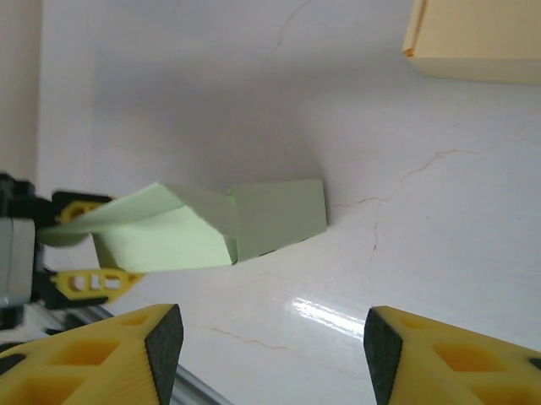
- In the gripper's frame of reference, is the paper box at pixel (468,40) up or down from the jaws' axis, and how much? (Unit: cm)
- 7.1 centimeters up
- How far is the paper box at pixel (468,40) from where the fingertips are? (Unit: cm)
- 16.9 centimeters
